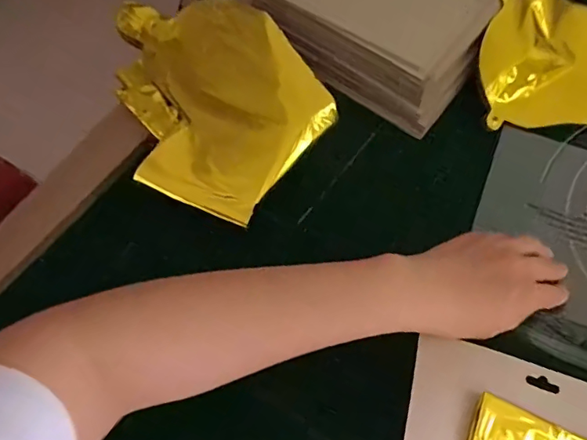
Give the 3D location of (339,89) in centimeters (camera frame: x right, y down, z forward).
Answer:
(4.5, -11.8, 47.6)

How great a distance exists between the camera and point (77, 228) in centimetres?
47.1

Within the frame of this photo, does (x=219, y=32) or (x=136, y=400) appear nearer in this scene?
(x=136, y=400)

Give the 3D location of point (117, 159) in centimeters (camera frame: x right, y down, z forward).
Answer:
(-15.3, -5.1, 48.5)

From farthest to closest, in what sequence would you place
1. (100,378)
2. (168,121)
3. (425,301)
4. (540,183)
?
(168,121) > (540,183) > (425,301) > (100,378)

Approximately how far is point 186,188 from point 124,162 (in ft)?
0.311

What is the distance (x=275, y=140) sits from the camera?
1.468 feet

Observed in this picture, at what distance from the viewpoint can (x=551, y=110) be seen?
0.448m

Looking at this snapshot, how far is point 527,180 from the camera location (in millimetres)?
428

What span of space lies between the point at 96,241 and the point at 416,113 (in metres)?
0.302

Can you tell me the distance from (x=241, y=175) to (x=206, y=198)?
0.036 metres

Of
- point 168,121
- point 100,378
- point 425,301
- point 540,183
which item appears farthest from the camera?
point 168,121

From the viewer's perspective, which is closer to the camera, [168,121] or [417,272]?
[417,272]

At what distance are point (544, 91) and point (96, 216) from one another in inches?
16.59

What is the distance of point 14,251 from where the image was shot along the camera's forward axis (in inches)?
18.08

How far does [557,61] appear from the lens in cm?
45.8

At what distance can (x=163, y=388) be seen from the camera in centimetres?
30.7

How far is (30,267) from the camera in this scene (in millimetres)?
458

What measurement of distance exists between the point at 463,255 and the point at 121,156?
12.54 inches

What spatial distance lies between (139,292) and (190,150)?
165 mm

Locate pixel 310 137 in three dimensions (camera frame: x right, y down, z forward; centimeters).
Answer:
(1.7, -7.0, 45.3)

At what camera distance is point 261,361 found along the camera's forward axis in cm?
32.2
